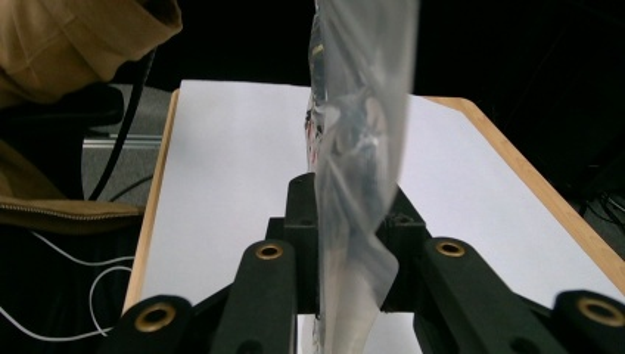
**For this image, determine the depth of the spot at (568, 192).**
around 144.1 centimeters

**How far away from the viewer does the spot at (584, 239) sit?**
around 42.0 centimeters

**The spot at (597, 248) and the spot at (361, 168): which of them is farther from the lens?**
the spot at (597, 248)

